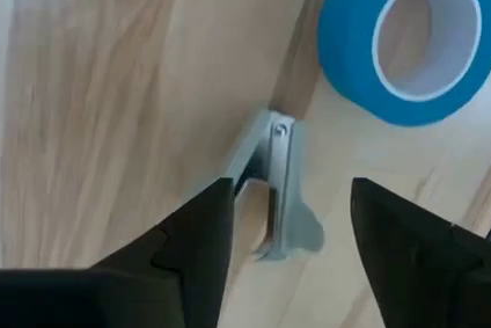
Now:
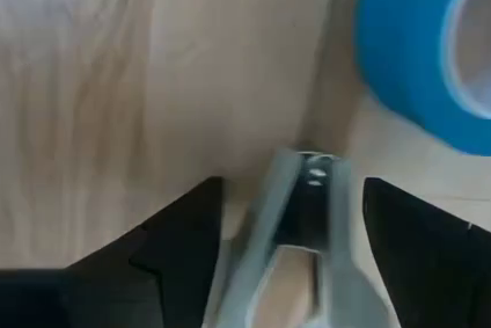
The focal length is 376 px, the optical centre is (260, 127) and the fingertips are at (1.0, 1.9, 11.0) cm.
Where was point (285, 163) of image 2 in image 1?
[258, 119]
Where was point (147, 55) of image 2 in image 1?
[167, 27]
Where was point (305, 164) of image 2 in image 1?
[273, 122]
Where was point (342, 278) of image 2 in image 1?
[293, 212]
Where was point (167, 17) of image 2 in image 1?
[186, 2]
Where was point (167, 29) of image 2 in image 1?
[185, 11]
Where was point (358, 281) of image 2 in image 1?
[304, 214]
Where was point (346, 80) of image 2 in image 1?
[309, 63]
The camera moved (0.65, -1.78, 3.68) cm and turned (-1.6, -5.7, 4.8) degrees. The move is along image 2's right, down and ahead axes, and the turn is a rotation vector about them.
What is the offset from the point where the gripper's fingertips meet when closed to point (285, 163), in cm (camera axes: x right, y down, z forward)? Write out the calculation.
Same point in image 1: (258, 119)
Lens distortion: small
Without the rotation = (258, 119) rotated by (1.6, 5.7, -4.8) degrees = (294, 107)
Parallax in y = 107 − 163 = -56 px
Pixels from centre = 107 − 127 = -20 px
Depth = (focal length × move down − pixels from centre × move ahead) ÷ parallax = (376 × (-1.78) − (-20) × 3.68) ÷ (-56) = (-669.28 − (-73.6)) ÷ (-56) = -595.68 ÷ (-56) = 10.6 cm
Right of the camera = (x − centre x) × depth ÷ focal length = (285 − 260) × 10.6 ÷ 376 = 0.7 cm
Down from the camera = (y − centre y) × depth ÷ focal length = (163 − 127) × 10.6 ÷ 376 = 1.0 cm
Offset = (right, down, depth) − fingertips = (0.7, 1.0, 10.6) − (1.0, 1.9, 11.0) = (-0.3, -0.9, -0.4) cm
Is that point where the fingertips would close? yes
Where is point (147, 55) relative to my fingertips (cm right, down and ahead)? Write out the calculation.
Same point in image 1: (167, 27)
Lens distortion: small
Without the rotation = (167, 27) rotated by (1.6, 5.7, -4.8) degrees = (197, 24)
Parallax in x = 197 − 147 = 50 px
Pixels from centre = 197 − 260 = -63 px
Depth = (focal length × move right − pixels from centre × move ahead) ÷ parallax = (376 × 0.65 − (-63) × 3.68) ÷ 50 = (244.4 − (-231.84)) ÷ 50 = 476.24 ÷ 50 = 9.5 cm
Right of the camera = (x − centre x) × depth ÷ focal length = (147 − 260) × 9.5 ÷ 376 = -2.9 cm
Down from the camera = (y − centre y) × depth ÷ focal length = (55 − 127) × 9.5 ÷ 376 = -1.8 cm
Offset = (right, down, depth) − fingertips = (-2.9, -1.8, 9.5) − (1.0, 1.9, 11.0) = (-3.9, -3.7, -1.5) cm
Is that point where the fingertips would close? no
